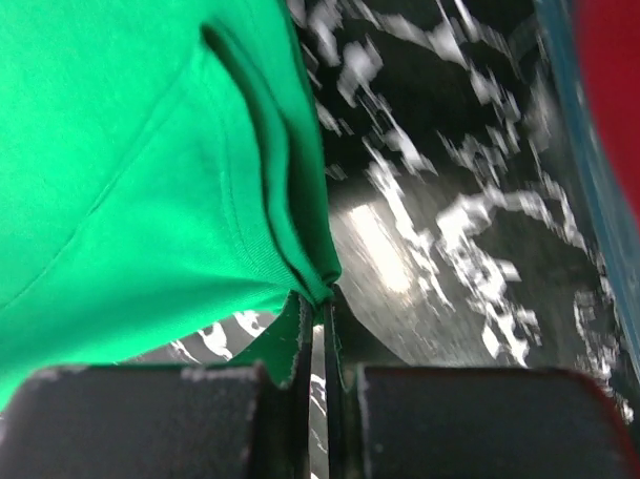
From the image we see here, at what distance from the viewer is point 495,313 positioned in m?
0.20

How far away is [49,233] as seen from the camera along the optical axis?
0.25 meters

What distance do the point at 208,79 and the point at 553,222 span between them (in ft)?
0.52

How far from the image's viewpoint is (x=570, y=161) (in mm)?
154

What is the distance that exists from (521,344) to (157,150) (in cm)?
20.3

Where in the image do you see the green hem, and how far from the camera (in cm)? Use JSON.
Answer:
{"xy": [120, 172], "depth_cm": 21.9}

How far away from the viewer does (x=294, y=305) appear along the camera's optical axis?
119 millimetres

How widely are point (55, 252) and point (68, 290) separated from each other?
0.083 ft

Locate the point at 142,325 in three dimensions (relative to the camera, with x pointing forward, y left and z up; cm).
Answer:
(25.0, 10.8, -5.2)

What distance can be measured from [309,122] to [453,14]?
67 mm

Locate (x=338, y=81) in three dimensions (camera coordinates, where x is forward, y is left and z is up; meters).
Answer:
(0.170, -0.008, 0.066)

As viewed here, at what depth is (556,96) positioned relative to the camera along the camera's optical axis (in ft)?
0.48

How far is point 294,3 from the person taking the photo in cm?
16.2

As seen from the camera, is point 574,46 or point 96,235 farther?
point 96,235

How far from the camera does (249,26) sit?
16.8 centimetres

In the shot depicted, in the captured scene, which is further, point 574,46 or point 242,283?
point 242,283

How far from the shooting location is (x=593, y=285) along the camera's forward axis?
0.566 ft

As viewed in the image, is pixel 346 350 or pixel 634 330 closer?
pixel 346 350
